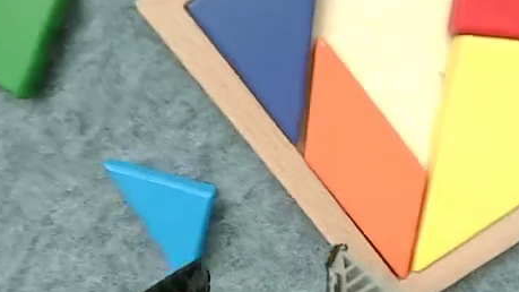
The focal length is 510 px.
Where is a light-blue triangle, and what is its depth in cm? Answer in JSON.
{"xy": [167, 211], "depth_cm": 15.8}
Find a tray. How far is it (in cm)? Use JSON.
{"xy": [209, 62], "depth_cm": 14.4}
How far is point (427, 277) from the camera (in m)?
0.159
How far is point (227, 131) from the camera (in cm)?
15.9
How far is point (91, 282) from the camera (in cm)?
17.9
